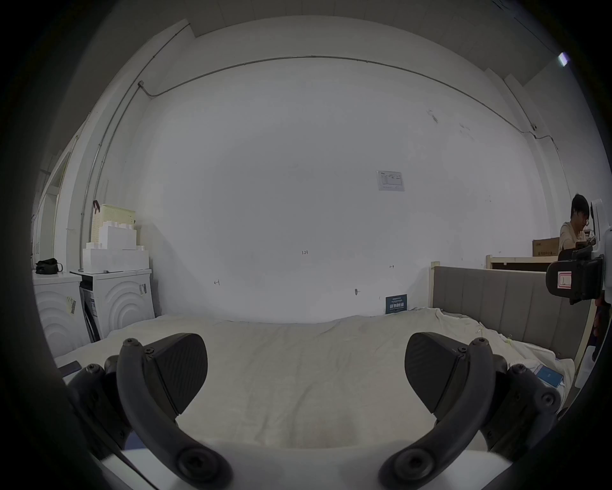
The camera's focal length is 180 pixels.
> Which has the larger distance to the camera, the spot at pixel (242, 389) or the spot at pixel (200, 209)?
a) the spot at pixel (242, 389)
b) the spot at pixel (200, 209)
b
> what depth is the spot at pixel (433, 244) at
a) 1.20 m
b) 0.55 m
a
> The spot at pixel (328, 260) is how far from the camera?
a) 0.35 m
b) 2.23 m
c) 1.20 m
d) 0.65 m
c
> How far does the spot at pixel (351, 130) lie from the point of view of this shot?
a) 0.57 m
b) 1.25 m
b
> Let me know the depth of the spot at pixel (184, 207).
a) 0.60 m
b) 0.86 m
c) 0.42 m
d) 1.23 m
d
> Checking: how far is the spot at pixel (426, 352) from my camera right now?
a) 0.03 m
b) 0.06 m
b
